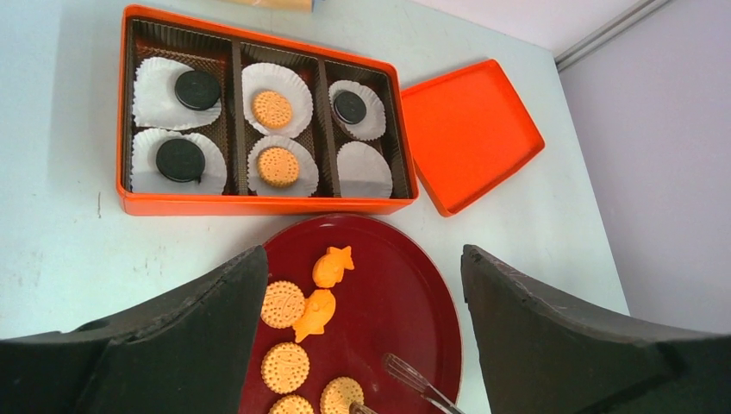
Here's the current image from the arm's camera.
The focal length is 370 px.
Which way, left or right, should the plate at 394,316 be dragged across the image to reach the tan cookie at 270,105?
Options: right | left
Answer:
left
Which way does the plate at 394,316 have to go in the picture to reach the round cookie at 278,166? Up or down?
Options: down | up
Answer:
up
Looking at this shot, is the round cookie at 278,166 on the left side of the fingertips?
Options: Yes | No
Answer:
Yes
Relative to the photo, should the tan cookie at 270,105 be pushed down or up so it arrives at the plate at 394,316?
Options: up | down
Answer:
down
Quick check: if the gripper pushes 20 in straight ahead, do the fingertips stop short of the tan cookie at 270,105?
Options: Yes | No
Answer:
No
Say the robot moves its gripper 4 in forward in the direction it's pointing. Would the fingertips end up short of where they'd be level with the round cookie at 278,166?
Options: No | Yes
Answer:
Yes
